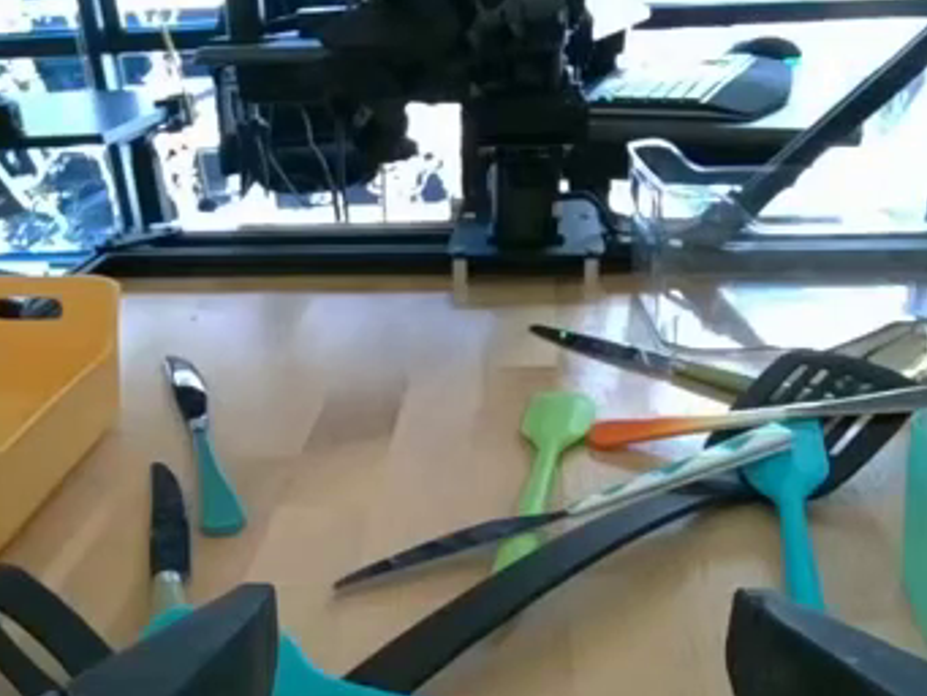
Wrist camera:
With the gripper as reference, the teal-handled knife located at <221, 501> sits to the left.
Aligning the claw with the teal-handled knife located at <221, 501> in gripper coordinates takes 4 inches left and 4 inches down.
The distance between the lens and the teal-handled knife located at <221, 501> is 17 inches.
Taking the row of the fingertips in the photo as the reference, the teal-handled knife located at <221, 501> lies above it.
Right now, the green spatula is 16 inches from the gripper tips.
